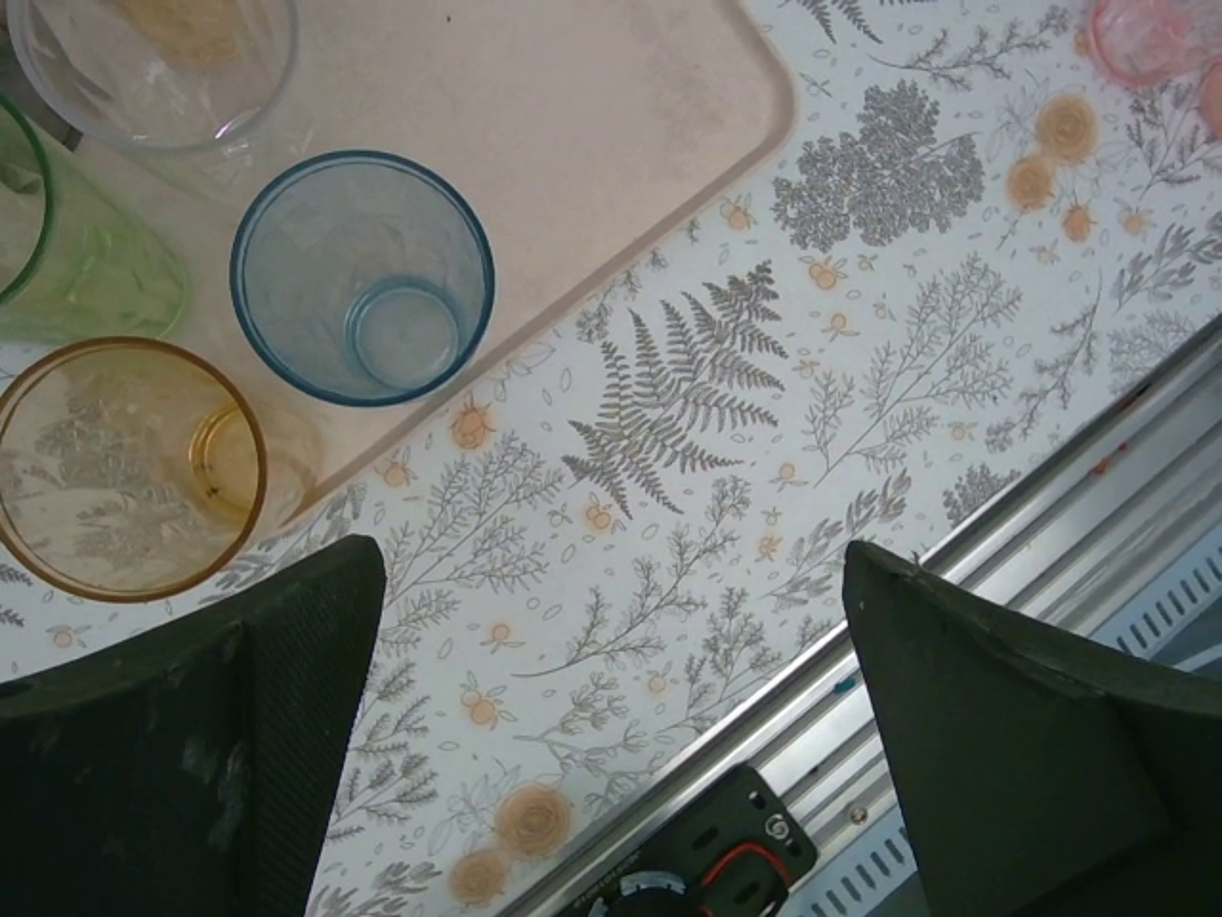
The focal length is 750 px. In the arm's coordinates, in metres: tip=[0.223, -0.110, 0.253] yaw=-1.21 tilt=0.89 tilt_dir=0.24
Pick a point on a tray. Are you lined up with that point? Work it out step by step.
Tray: pixel (573, 115)
Where the gripper would land if lowered vertically: (545, 498)
Gap right in the picture ≈ 0.014 m
Gap up in the picture ≈ 0.201 m
Picture right, in the arm's axes = (cos(yaw), sin(yaw)) = (cos(-1.21), sin(-1.21)) = (0.353, -0.936)
Picture up, in the arm's axes = (-sin(yaw), cos(yaw)) = (0.936, 0.353)
Move = gap right × picture right + gap up × picture up = 0.014 × (0.353, -0.936) + 0.201 × (0.936, 0.353) = (0.193, 0.058) m
Target = tip + move = (0.223, -0.110) + (0.193, 0.058) = (0.416, -0.052) m
Distance to move = √(0.193² + 0.058²) = 0.202 m
Lined up (within 0.02 m)? 0.202 ≥ 0.02, so no
